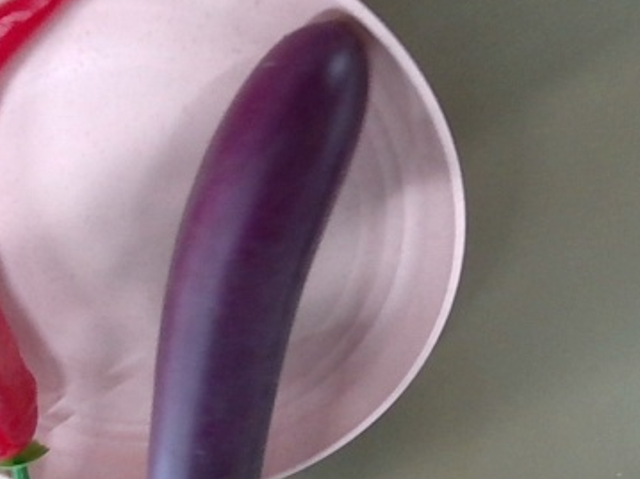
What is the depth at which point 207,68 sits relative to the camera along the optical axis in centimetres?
19.4

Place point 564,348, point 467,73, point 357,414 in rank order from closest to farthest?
1. point 467,73
2. point 357,414
3. point 564,348

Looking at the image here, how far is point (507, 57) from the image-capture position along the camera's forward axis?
215 mm

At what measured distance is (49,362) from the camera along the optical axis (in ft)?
0.762

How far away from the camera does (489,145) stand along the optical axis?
22.8 centimetres

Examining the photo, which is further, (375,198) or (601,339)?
(601,339)

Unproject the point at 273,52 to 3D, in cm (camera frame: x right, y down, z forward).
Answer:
(-1.2, -4.7, 17.2)

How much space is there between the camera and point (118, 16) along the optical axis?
183 millimetres

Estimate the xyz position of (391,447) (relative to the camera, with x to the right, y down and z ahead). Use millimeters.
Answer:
(29, 86, 285)

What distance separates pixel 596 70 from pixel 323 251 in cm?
10.1

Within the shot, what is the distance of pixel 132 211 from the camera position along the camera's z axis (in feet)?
0.695

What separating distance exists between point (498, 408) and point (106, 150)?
18.4 centimetres

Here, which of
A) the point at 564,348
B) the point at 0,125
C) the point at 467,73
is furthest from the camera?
the point at 564,348

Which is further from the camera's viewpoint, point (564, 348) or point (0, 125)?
point (564, 348)

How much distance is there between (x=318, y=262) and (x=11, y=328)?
10.6cm

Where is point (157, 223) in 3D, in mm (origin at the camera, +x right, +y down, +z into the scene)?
(-52, -5, 215)

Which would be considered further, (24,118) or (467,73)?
(467,73)

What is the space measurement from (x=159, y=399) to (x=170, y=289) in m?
0.033

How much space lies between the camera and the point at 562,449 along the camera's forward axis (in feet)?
0.983

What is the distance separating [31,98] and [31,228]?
0.042 m

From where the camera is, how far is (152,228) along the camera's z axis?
21.6 centimetres

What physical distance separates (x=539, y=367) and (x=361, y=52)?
0.158 m

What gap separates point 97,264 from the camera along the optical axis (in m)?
0.219
